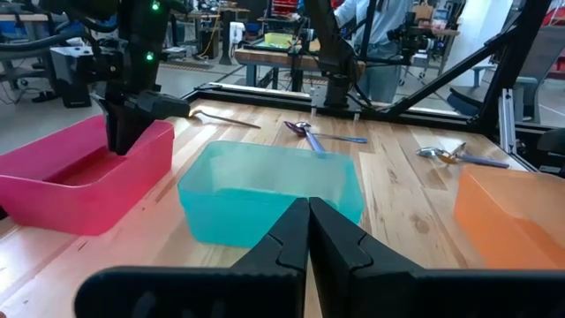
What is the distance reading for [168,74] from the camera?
13.916 feet

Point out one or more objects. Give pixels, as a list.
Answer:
- standing person [373, 37]

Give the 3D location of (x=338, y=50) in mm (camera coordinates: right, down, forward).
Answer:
(118, -242, 625)

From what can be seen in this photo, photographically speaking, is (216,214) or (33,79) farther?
(33,79)

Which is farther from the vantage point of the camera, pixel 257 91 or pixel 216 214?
pixel 257 91

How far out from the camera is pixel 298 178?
40.9cm

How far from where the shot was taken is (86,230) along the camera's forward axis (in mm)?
298

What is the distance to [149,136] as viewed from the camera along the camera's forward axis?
43.2 centimetres

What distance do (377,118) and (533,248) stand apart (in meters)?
0.51

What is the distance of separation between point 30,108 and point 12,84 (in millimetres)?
710

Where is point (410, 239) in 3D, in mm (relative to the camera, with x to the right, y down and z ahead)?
(150, 92, 337)

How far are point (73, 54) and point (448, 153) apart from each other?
60.9cm

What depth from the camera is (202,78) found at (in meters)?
4.24

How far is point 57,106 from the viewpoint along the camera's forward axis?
301.5 cm

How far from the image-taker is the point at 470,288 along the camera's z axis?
1.40 inches

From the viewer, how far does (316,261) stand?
3.42 inches

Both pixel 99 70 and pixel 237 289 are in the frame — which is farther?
pixel 99 70

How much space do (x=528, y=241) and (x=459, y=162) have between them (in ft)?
1.04
